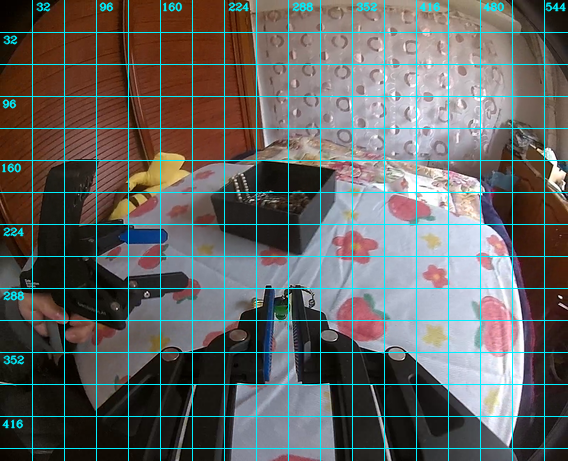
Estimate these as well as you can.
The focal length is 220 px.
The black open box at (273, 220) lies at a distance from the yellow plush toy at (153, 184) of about 66.5 centimeters.
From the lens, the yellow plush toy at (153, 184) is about 68.0 centimeters away.
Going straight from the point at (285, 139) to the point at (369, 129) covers 91.4 centimeters.
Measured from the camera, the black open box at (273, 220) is 23.7 centimeters away.
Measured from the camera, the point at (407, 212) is 30.0 centimeters away.
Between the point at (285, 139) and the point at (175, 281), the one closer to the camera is the point at (175, 281).
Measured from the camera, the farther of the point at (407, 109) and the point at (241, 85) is the point at (407, 109).
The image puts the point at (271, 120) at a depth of 213.9 centimeters.
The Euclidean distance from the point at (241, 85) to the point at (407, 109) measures 139.3 centimeters.
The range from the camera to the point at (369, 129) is 173.6 centimeters.
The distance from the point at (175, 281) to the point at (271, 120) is 238.4 centimeters.
